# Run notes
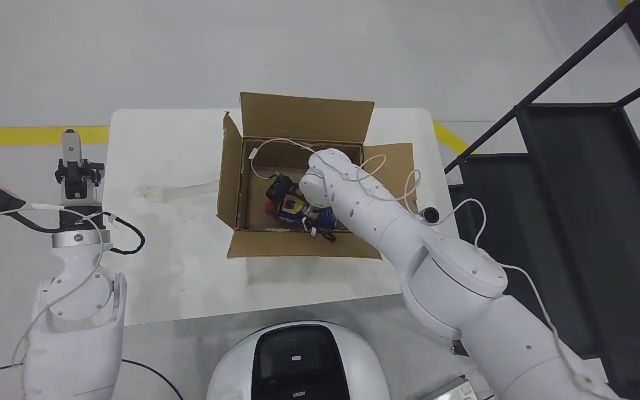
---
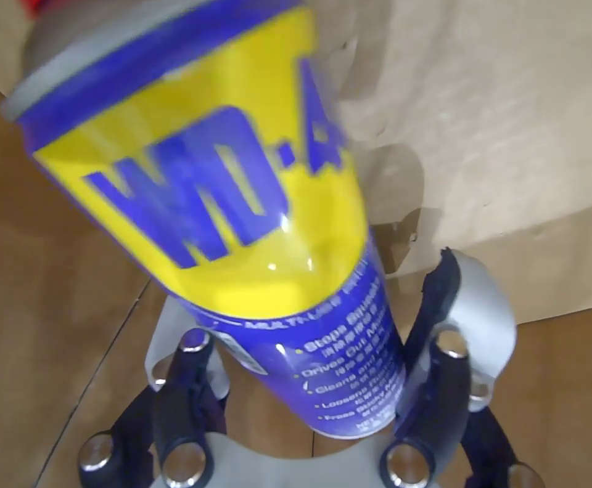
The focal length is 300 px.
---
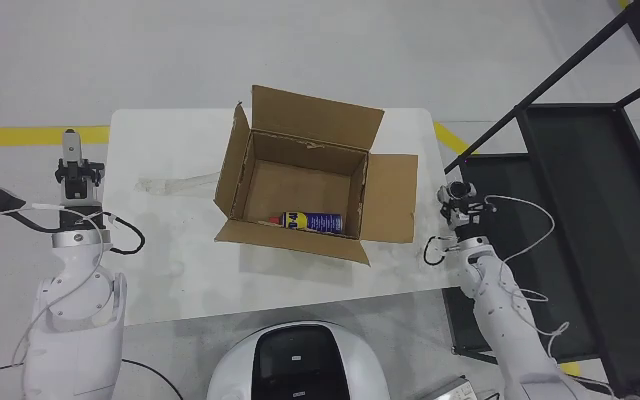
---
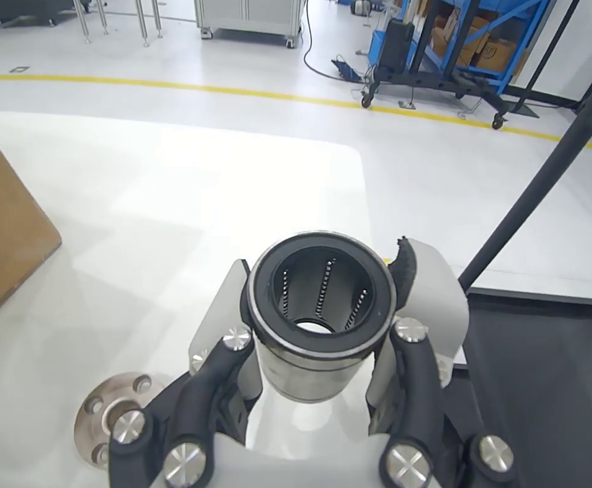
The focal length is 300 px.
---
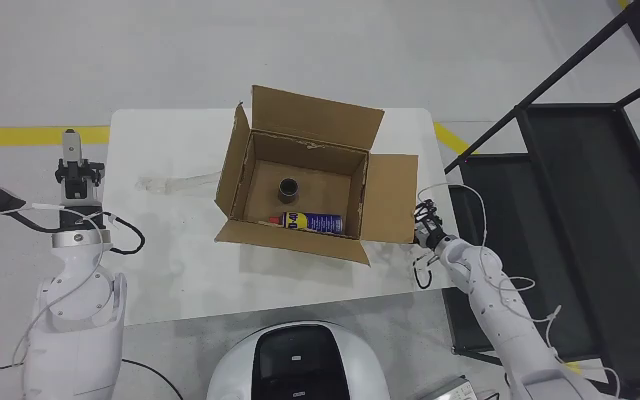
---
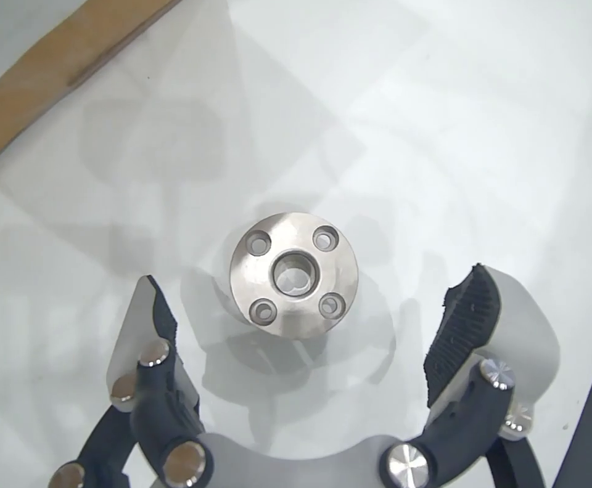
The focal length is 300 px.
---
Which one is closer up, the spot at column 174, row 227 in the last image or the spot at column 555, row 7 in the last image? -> The spot at column 174, row 227 in the last image
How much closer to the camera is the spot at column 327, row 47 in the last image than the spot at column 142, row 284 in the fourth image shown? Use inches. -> 3.5 in
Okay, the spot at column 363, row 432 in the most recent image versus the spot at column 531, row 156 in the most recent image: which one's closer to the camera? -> The spot at column 363, row 432 in the most recent image
